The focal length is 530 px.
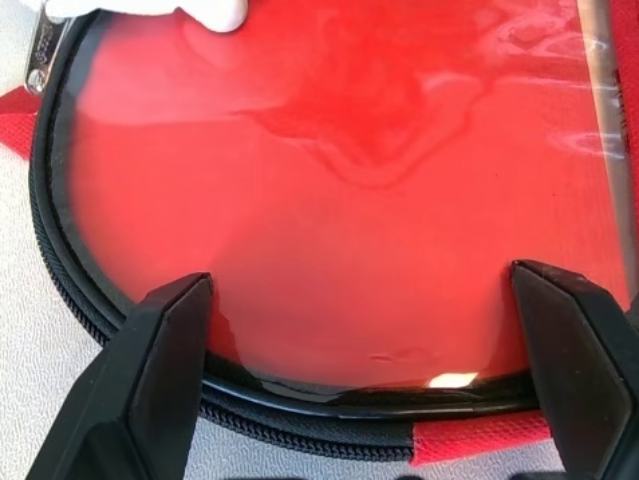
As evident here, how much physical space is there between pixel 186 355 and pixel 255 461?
1.36 inches

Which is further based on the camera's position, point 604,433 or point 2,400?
point 2,400

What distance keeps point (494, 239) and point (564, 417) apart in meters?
0.05

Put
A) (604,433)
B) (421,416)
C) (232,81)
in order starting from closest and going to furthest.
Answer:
(604,433), (421,416), (232,81)

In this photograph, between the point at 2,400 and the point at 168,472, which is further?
the point at 2,400

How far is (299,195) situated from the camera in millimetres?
138

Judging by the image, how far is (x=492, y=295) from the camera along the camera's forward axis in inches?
4.91

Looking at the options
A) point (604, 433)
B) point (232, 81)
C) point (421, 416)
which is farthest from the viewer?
point (232, 81)

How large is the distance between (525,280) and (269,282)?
5.8 cm

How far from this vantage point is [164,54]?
16.1cm

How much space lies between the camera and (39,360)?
0.13 metres

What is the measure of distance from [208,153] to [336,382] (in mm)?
71

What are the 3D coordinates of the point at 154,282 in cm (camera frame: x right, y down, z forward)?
(-4.0, 1.0, 13.0)

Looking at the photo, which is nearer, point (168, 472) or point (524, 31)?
point (168, 472)

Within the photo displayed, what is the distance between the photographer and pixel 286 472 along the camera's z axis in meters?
0.12

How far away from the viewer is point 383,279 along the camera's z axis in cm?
12.7

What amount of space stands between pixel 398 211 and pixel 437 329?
32 mm

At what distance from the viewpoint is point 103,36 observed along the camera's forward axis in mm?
165

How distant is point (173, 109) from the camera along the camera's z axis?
15.3 cm

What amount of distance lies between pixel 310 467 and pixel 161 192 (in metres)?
0.08

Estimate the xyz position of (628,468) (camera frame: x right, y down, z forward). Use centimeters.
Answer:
(4.4, 3.2, 7.2)

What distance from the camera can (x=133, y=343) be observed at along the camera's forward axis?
88 mm

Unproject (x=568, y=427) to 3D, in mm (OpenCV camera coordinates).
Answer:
(42, 32, 87)
